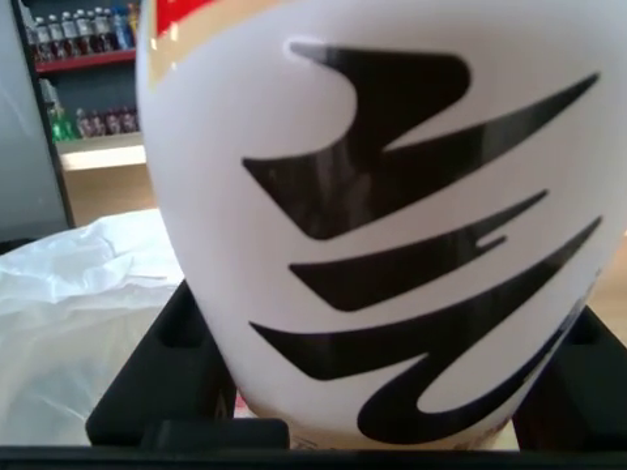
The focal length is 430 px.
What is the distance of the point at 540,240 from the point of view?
0.175ft

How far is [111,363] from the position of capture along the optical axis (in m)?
0.33

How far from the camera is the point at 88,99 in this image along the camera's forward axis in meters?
1.76

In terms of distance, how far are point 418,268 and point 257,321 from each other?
26 mm

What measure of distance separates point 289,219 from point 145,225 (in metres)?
0.28

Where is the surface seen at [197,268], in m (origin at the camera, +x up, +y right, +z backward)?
(-0.005, -0.017, -0.065)

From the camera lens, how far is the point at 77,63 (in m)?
1.66

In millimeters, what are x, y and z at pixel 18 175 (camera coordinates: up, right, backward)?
(59, -293, -435)

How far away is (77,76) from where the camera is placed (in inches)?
68.02

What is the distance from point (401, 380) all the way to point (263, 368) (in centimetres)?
2.3

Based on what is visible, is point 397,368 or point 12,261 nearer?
point 397,368

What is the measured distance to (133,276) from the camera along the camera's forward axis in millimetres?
301

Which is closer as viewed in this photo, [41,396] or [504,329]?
[504,329]

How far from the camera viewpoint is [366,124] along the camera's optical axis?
0.05 meters

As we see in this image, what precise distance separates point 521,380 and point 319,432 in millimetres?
36

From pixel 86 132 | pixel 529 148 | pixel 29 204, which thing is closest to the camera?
pixel 529 148

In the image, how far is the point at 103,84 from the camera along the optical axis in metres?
1.72

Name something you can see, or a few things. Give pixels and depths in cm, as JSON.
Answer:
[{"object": "bottle", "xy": [406, 223], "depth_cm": 5.0}]
